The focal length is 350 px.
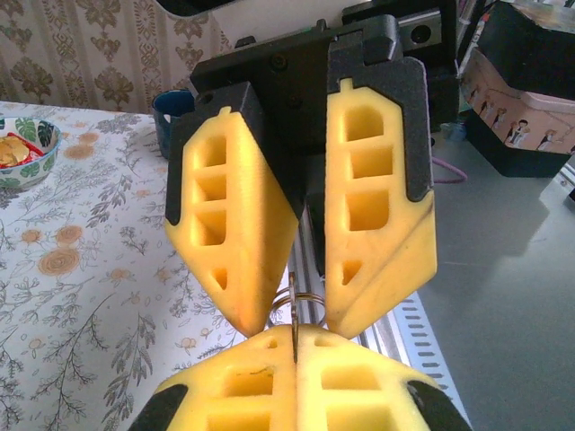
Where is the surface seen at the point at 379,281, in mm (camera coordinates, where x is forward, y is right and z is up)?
(82, 21, -15)

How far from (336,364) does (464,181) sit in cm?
63.1

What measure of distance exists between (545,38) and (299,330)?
0.62 meters

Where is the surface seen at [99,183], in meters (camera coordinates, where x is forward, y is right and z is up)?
(0.483, -0.266, 0.045)

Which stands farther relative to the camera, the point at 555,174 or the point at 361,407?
the point at 555,174

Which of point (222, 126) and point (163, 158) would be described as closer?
point (222, 126)

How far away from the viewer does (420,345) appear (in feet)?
1.21

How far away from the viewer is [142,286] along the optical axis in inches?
14.72

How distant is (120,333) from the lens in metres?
0.33

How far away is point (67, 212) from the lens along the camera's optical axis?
435 mm

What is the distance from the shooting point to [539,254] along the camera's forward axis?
50.5 cm

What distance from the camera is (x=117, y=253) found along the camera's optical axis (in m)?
0.40

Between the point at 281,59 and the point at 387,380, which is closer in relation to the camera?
the point at 387,380

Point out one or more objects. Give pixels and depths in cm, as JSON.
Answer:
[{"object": "key", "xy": [294, 335], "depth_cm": 8.2}]

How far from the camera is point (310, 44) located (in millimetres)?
109

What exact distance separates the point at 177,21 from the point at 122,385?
1.818 ft

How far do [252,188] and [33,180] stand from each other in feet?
1.52

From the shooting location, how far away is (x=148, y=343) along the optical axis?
0.33 m
